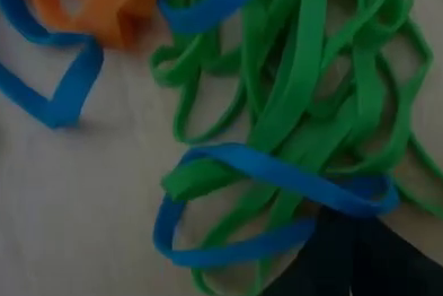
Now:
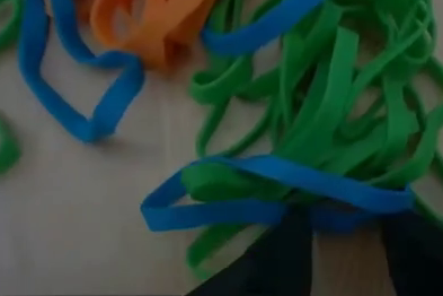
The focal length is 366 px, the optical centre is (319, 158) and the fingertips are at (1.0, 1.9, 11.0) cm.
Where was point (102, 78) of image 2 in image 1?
[58, 56]
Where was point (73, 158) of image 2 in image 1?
[46, 143]
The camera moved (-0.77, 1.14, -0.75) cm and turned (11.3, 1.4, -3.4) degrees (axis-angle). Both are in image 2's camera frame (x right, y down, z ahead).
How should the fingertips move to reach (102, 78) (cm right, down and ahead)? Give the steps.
Match in image 1: (58, 56)
Lens distortion: small
Corrected for the turn = (58, 56) rotated by (-11.3, -1.4, 3.4) degrees = (59, 115)
Disparity in x = 59 - 102 = -43 px
Pixels from centre = 59 - 319 = -260 px
Depth = (focal length × move right - pixels from centre × move ahead) / disparity = (366 × (-0.77) - (-260) × (-0.75)) / (-43) = (-281.82 - 195) / (-43) = -476.82 / (-43) = 11.1 cm
Right of the camera = (x - centre x) × depth / focal length = (102 - 319) × 11.1 / 366 = -6.6 cm
Down from the camera = (y - centre y) × depth / focal length = (78 - 158) × 11.1 / 366 = -2.4 cm
Offset = (right, down, depth) - fingertips = (-6.6, -2.4, 11.1) - (1.0, 1.9, 11.0) = (-7.6, -4.3, 0.1) cm
Between the fingers? no
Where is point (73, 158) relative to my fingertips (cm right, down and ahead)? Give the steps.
Match in image 1: (46, 143)
Lens distortion: small
Corrected for the turn = (46, 143) rotated by (-11.3, -1.4, 3.4) degrees = (29, 199)
Disparity in x = 29 - 73 = -44 px
Pixels from centre = 29 - 319 = -290 px
Depth = (focal length × move right - pixels from centre × move ahead) / disparity = (366 × (-0.77) - (-290) × (-0.75)) / (-44) = (-281.82 - 217.5) / (-44) = -499.32 / (-44) = 11.3 cm
Right of the camera = (x - centre x) × depth / focal length = (73 - 319) × 11.3 / 366 = -7.6 cm
Down from the camera = (y - centre y) × depth / focal length = (158 - 158) × 11.3 / 366 = 0.0 cm
Offset = (right, down, depth) - fingertips = (-7.6, 0.0, 11.3) - (1.0, 1.9, 11.0) = (-8.6, -1.9, 0.3) cm
Between the fingers? no
